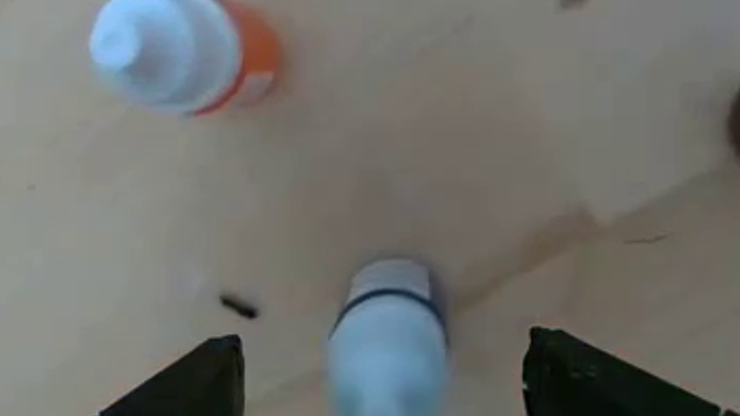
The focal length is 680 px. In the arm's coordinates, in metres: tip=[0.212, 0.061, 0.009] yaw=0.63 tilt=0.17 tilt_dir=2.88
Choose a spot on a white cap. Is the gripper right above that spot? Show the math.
White cap: pixel (166, 42)
Spot straight below the gripper: (379, 349)
Offset right in the picture ≈ -0.026 m
Offset up in the picture ≈ 0.047 m
Picture right, in the arm's axes = (cos(yaw), sin(yaw)) = (cos(0.63), sin(0.63)) = (0.808, 0.589)
Picture up, in the arm's axes = (-sin(yaw), cos(yaw)) = (-0.589, 0.808)
Move = offset right * picture right + offset up * picture up = -0.026 * (0.808, 0.589) + 0.047 * (-0.589, 0.808) = (-0.049, 0.023) m
Goal = tip + move = (0.212, 0.061) + (-0.049, 0.023) = (0.163, 0.084) m
Distance to move = sqrt((-0.049)^2 + 0.023^2) = 0.054 m
Lined up (within 0.02 m)? 0.054 >= 0.02, so no
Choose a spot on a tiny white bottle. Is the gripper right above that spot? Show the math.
Tiny white bottle: pixel (387, 337)
Spot straight below the gripper: (379, 349)
Offset right in the picture ≈ 0.001 m
Offset up in the picture ≈ 0.009 m
Picture right, in the arm's axes = (cos(yaw), sin(yaw)) = (cos(0.63), sin(0.63)) = (0.808, 0.589)
Picture up, in the arm's axes = (-sin(yaw), cos(yaw)) = (-0.589, 0.808)
Move = offset right * picture right + offset up * picture up = 0.001 * (0.808, 0.589) + 0.009 * (-0.589, 0.808) = (-0.004, 0.008) m
Goal = tip + move = (0.212, 0.061) + (-0.004, 0.008) = (0.208, 0.069) m
Distance to move = sqrt((-0.004)^2 + 0.008^2) = 0.009 m
Lined up (within 0.02 m)? 0.009 < 0.02, so yes
